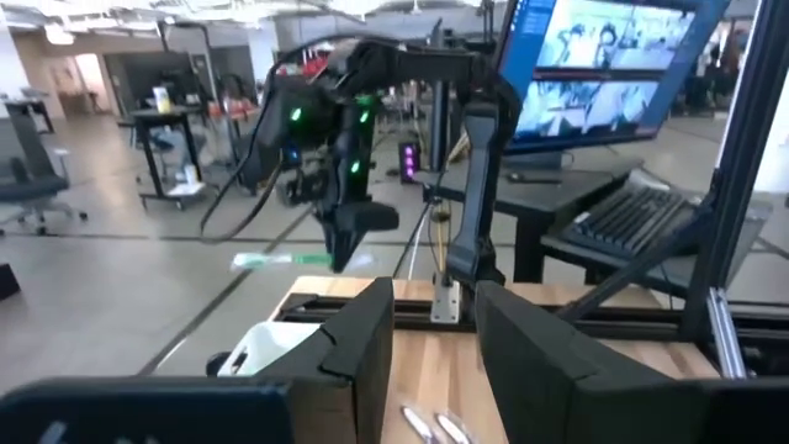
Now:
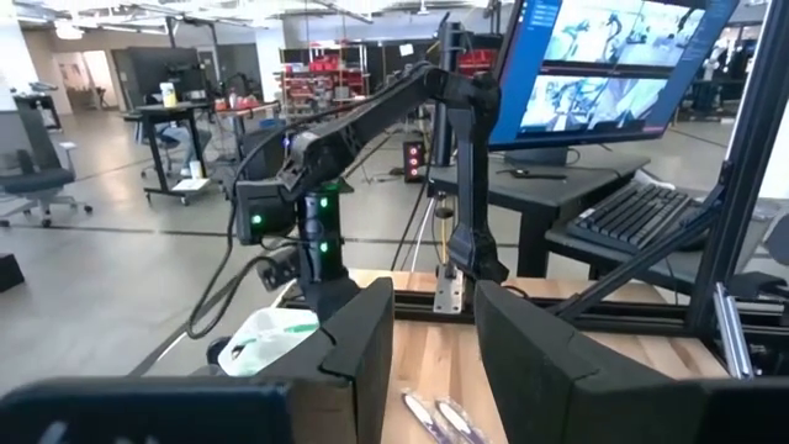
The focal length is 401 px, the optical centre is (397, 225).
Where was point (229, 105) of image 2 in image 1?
[224, 109]
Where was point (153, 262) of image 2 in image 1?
[150, 268]
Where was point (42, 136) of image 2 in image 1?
[35, 143]
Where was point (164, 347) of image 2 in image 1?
[164, 353]
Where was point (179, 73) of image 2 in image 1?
[172, 77]
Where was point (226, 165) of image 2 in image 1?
[221, 170]
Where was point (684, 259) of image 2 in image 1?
[679, 264]
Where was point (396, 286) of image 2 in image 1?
[395, 292]
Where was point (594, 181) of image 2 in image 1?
[589, 185]
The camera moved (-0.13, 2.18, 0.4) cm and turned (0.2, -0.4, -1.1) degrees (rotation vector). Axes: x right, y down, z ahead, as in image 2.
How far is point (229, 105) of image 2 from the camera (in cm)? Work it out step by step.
Match in image 1: (224, 109)
Lens distortion: small
Corrected for the turn = (224, 109) rotated by (-0.2, 0.4, 1.1) degrees = (230, 108)
Parallax in y = 108 - 105 = 3 px, too small to triangulate
Depth by eye ≈ 458.0 cm
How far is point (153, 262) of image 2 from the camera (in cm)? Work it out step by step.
Match in image 1: (150, 268)
Lens distortion: small
Corrected for the turn = (150, 268) rotated by (-0.2, 0.4, 1.1) degrees = (153, 265)
Parallax in y = 265 - 262 = 3 px, too small to triangulate
Depth by eye ≈ 281.1 cm
